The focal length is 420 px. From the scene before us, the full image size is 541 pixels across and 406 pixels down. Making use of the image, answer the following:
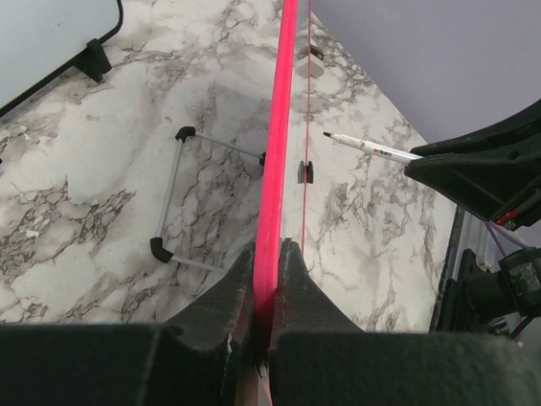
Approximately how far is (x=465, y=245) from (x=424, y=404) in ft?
2.416

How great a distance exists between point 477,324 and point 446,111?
16.29 inches

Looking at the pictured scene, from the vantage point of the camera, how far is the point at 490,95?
2.407ft

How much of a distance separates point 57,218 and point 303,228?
25.7 centimetres

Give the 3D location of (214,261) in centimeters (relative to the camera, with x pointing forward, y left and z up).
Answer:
(39.9, 5.3, -5.6)

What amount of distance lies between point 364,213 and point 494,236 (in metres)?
0.343

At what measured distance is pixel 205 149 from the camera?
0.457m

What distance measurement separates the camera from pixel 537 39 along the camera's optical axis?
65.3 cm

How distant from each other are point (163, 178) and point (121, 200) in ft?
0.166

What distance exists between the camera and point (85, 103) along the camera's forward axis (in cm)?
39.6

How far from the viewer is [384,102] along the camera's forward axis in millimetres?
766

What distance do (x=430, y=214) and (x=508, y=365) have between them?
69.4 centimetres

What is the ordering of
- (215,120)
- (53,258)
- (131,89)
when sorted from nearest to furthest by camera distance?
(53,258) → (131,89) → (215,120)

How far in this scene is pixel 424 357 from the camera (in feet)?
0.105

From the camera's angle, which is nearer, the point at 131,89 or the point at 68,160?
the point at 68,160

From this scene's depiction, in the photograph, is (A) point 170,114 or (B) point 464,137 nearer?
(B) point 464,137

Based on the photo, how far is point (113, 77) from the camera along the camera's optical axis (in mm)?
430

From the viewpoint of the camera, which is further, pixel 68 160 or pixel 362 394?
pixel 68 160

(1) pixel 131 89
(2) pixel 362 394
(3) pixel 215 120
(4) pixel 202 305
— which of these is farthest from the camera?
(3) pixel 215 120

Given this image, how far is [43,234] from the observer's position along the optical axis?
324mm

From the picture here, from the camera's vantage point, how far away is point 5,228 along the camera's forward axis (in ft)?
1.019

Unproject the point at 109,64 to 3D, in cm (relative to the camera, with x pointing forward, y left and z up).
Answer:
(41.8, 16.0, 13.8)

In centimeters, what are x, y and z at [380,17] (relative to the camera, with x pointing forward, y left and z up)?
(75.0, -20.4, 34.3)
